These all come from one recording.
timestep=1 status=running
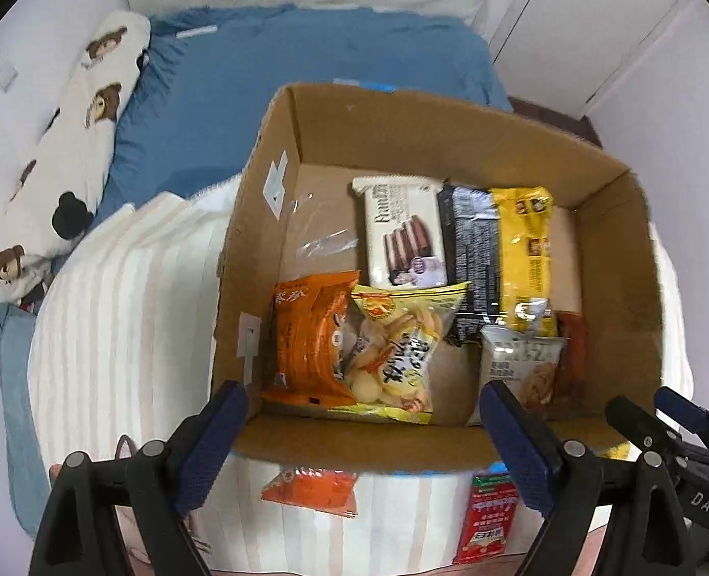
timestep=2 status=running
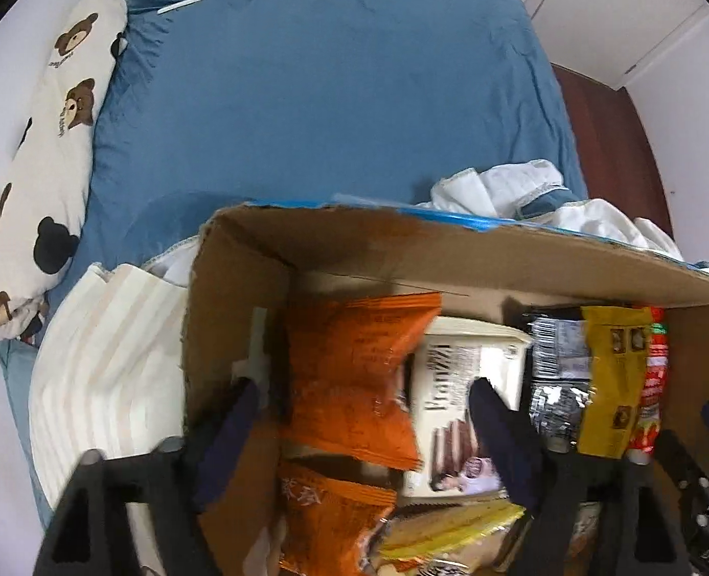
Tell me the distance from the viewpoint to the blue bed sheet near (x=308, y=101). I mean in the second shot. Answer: Approx. 0.56 metres
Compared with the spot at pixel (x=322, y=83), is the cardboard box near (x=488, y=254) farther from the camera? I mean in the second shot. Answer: No
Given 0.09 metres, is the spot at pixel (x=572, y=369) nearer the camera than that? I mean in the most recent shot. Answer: No
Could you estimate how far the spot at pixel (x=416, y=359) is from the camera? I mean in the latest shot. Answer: Approx. 0.15 metres
